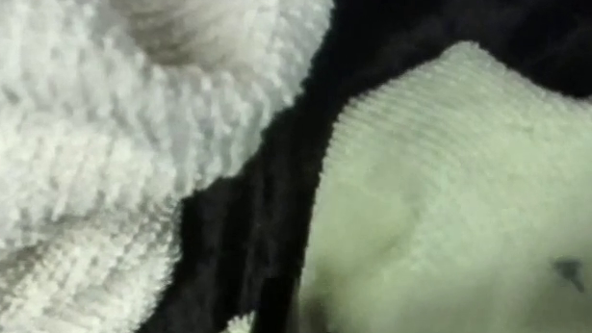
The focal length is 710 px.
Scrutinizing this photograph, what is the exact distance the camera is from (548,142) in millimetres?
147

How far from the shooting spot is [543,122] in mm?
149

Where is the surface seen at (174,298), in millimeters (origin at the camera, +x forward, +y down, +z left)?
(212, 40, 36)

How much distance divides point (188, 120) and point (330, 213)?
0.052 m

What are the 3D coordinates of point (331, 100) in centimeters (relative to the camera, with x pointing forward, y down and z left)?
(18.2, -1.7, -0.9)

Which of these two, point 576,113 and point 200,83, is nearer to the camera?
point 200,83

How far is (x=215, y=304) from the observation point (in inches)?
8.26

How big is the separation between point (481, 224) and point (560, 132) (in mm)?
26

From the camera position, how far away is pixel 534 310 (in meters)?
0.137

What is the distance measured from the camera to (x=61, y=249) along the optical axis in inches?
7.17

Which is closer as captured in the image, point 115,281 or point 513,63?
point 513,63

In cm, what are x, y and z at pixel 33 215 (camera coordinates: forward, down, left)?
(15.1, 1.0, 5.4)

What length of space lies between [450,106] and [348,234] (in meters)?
0.037

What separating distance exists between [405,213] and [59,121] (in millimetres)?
72

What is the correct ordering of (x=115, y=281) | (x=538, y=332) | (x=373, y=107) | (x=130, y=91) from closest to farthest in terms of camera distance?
(x=130, y=91)
(x=538, y=332)
(x=373, y=107)
(x=115, y=281)

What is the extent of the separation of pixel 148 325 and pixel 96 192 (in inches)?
3.31

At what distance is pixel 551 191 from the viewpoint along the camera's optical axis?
0.471ft

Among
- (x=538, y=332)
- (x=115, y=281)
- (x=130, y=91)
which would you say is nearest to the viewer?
(x=130, y=91)

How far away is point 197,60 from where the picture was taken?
13.3 cm

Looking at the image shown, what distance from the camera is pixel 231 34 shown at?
0.132 m

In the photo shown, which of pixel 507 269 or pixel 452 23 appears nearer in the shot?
pixel 507 269

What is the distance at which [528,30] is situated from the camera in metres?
0.166
